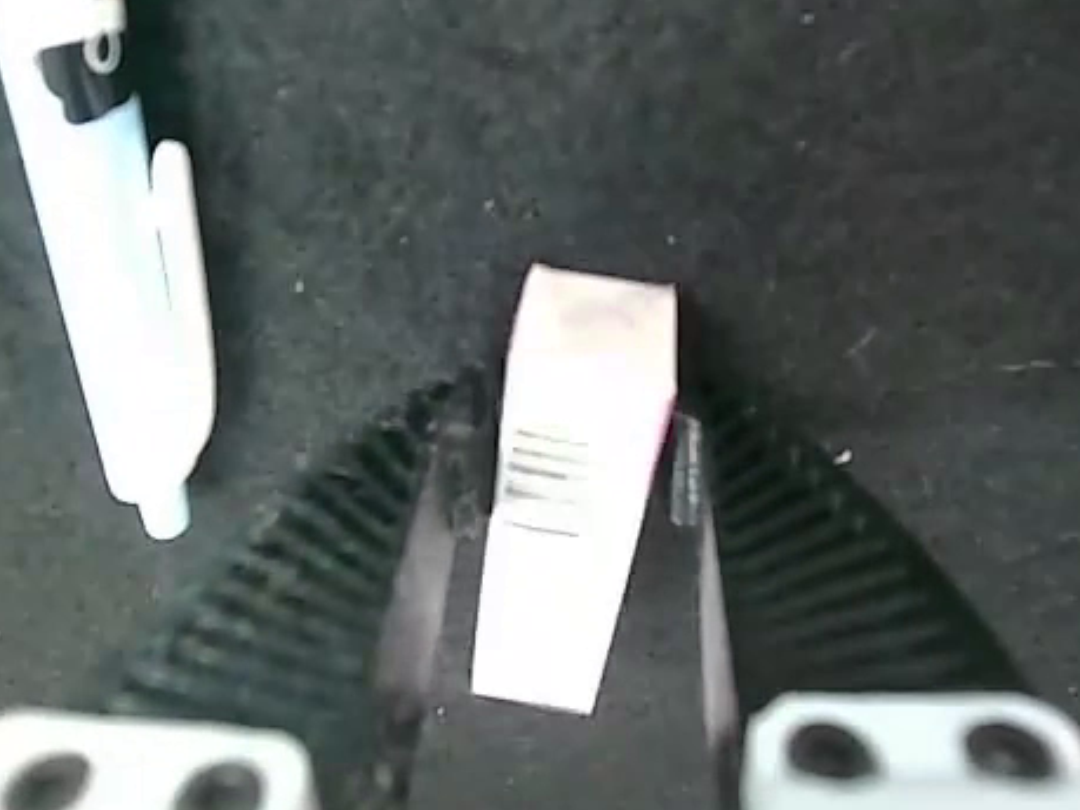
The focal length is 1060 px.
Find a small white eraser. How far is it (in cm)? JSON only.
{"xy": [568, 512], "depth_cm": 12.1}
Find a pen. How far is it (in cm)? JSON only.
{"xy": [74, 88], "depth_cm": 9.6}
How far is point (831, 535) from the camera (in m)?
0.099
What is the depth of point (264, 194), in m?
0.109
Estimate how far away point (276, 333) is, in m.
0.122
